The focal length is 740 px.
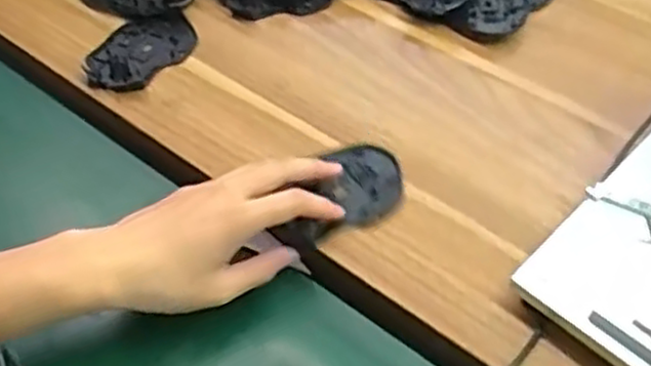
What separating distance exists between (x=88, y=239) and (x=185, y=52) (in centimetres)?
24.5

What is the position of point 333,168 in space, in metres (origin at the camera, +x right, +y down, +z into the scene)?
(0.006, -0.011, 0.537)

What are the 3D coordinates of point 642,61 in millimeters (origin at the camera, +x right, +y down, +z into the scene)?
(295, -115, 698)

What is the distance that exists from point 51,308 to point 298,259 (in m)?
0.17

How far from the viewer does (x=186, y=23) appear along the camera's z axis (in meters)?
0.67

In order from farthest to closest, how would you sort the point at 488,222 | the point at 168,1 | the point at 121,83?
the point at 168,1
the point at 121,83
the point at 488,222

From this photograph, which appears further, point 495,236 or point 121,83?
point 121,83

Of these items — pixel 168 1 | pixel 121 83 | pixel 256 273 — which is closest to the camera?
pixel 256 273

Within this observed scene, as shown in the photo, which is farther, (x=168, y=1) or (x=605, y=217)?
(x=168, y=1)

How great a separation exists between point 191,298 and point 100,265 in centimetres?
5.9

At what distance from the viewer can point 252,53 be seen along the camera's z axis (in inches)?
25.78

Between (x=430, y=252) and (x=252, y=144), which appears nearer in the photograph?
(x=430, y=252)

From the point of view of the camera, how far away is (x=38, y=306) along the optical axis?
429 millimetres

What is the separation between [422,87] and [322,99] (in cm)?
9.0

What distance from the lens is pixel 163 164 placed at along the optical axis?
59.2 cm

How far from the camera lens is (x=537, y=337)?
48.7 cm

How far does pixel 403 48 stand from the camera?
678 millimetres

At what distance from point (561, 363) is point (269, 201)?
0.21 meters

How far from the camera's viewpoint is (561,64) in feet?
2.25

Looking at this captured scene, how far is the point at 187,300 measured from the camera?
46.6 cm

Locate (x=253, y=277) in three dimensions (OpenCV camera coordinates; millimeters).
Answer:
(-48, 62, 496)

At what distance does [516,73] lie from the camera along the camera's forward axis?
0.68m

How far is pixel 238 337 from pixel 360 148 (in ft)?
0.58
